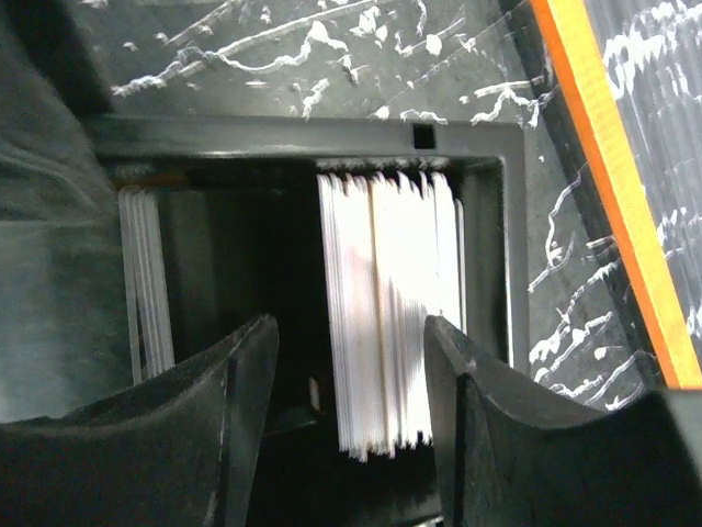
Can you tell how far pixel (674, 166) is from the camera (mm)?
245 millimetres.
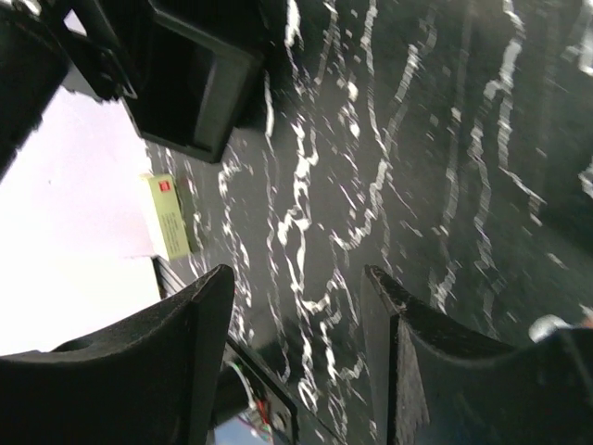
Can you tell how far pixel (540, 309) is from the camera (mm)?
175 millimetres.
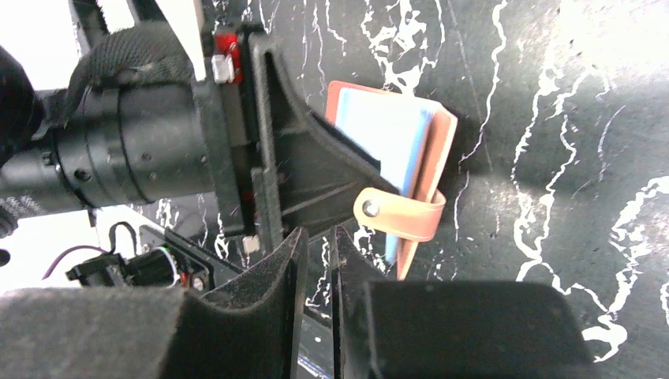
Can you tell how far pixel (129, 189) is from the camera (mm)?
150 millimetres.
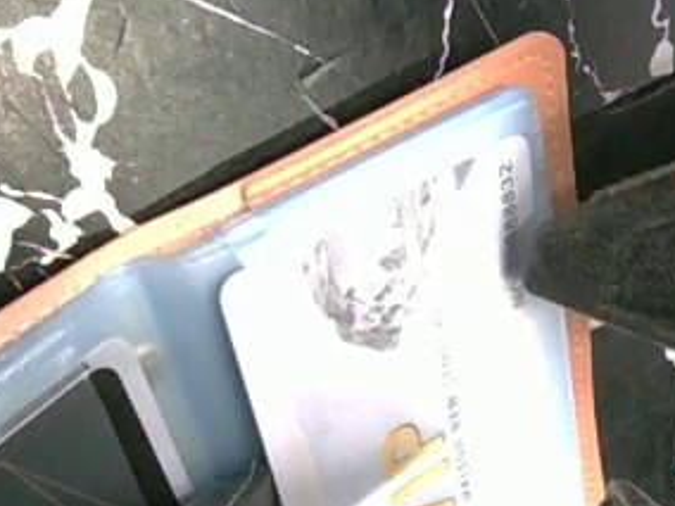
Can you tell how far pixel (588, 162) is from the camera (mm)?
172 millimetres.
